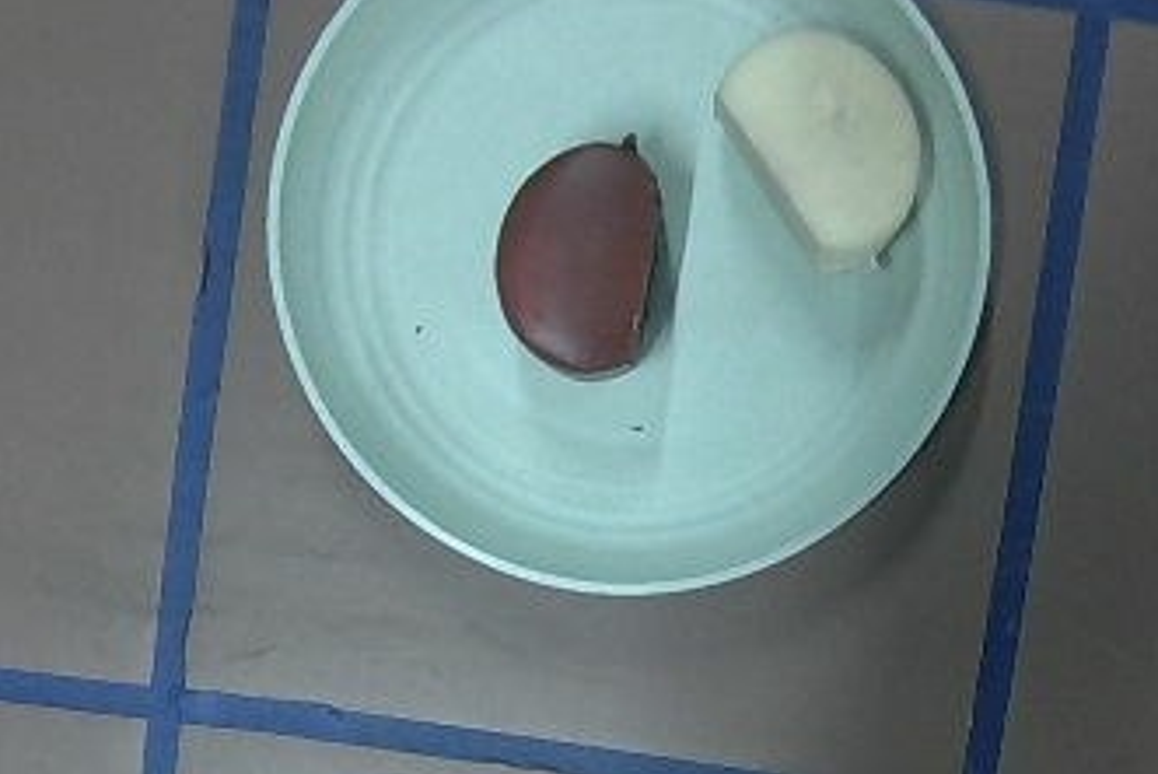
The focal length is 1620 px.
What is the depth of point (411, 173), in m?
0.47
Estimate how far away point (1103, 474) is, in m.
0.47
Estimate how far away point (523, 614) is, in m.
0.48
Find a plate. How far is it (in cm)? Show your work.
Position in the image: (579, 5)
Opposite edges: (271, 229), (988, 229)
Size in pixels = 988 - 271 = 717 px
Physical size: about 19.9 cm
Distance from the camera = focal length * physical size / size in pixels = 1620 * 19.9 / 717 = 45.0 cm
